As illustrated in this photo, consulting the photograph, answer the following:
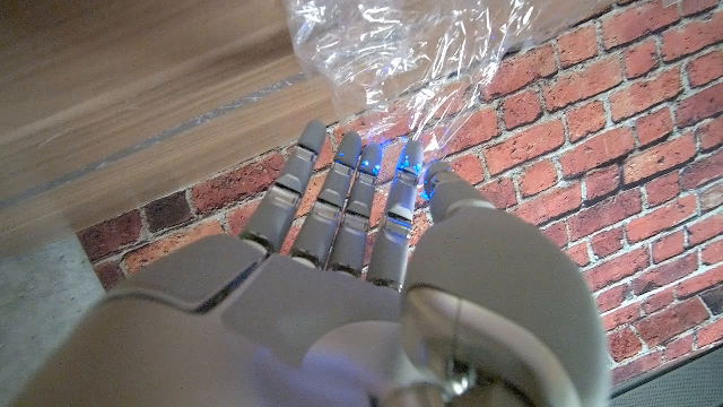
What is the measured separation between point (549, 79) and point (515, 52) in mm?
90

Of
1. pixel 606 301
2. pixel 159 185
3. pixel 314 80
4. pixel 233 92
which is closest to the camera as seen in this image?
pixel 233 92

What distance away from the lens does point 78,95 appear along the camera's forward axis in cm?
14.0

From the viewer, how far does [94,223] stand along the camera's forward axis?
454mm

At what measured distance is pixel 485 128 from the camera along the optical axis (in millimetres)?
516

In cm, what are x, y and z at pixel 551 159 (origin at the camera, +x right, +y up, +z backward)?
(39.9, 10.4, -54.0)

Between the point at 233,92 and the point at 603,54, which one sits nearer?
the point at 233,92

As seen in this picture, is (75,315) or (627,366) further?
(627,366)

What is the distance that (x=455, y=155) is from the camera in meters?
0.52

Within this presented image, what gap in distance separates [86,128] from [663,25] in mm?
936

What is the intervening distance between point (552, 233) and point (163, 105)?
0.69m

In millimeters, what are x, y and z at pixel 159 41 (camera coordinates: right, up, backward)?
(-104, 80, -127)

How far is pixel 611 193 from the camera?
565mm

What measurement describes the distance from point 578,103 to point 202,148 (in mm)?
702

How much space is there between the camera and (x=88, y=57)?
4.68 inches

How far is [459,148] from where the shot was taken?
51.5cm

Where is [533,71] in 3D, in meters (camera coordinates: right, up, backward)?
(0.341, 0.264, -0.511)

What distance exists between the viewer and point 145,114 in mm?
185

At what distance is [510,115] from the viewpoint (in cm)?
51.8

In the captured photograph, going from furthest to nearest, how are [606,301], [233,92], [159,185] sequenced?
[606,301]
[159,185]
[233,92]

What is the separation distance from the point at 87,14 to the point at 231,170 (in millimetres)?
411

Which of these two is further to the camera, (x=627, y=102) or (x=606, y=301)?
(x=606, y=301)
